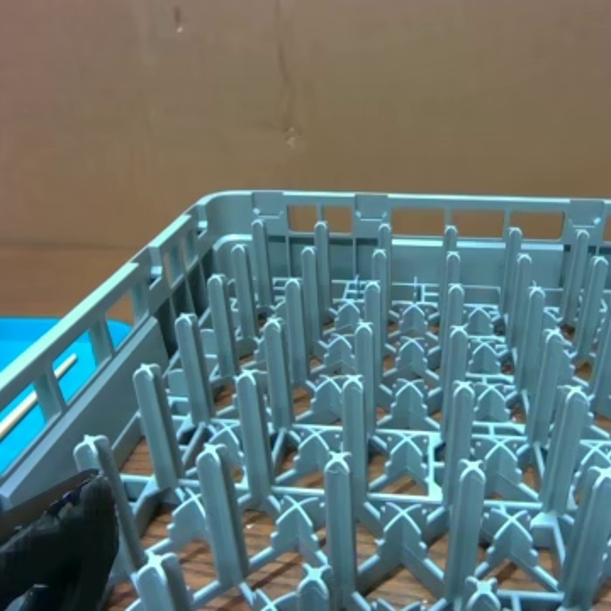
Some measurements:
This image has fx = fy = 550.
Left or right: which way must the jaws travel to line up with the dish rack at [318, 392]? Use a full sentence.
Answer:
To bring the tool in line with the dish rack at [318, 392], nudge it left.
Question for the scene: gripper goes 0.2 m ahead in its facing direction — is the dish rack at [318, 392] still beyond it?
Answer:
Yes
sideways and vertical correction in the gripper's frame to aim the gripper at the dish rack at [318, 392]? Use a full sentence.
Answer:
Aligning the claw with the dish rack at [318, 392] in the gripper's own frame takes 0.041 m to the left and 0.141 m down.
